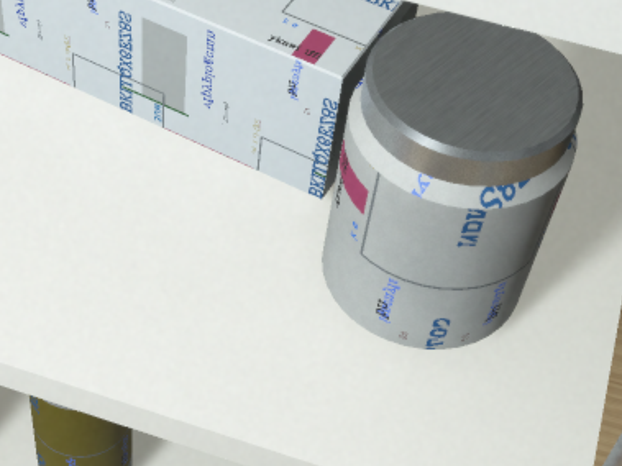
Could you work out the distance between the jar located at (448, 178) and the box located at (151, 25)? approx 14.9 cm
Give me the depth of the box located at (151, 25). Roughly 47.3 cm from the viewpoint.
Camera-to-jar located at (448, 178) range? Its depth is about 38.4 cm.
